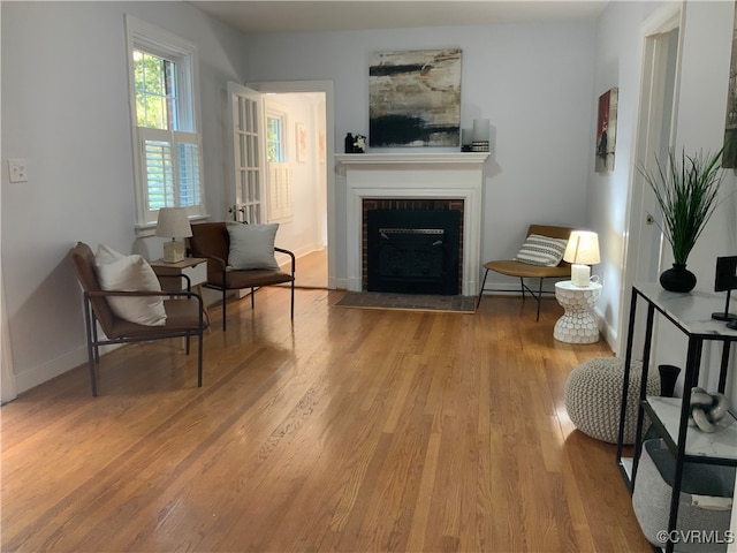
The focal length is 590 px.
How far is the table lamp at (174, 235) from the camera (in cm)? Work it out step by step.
Edge pixels: (173, 207), (173, 263)
True size ≈ 39.3 cm
Apparent size = 263 − 207 = 56 px
Depth = focal length × true size ÷ apparent size = 590 × 39.3 ÷ 56 = 414.1 cm
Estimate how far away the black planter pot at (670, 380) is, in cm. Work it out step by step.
Edge pixels: (669, 364), (669, 397)
True size ≈ 13.2 cm
Apparent size = 397 − 364 = 33 px
Depth = focal length × true size ÷ apparent size = 590 × 13.2 ÷ 33 = 236.0 cm
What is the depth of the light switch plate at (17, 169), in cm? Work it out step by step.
Edge pixels: (17, 158), (17, 183)
True size ≈ 13.3 cm
Apparent size = 183 − 158 = 25 px
Depth = focal length × true size ÷ apparent size = 590 × 13.3 ÷ 25 = 313.9 cm
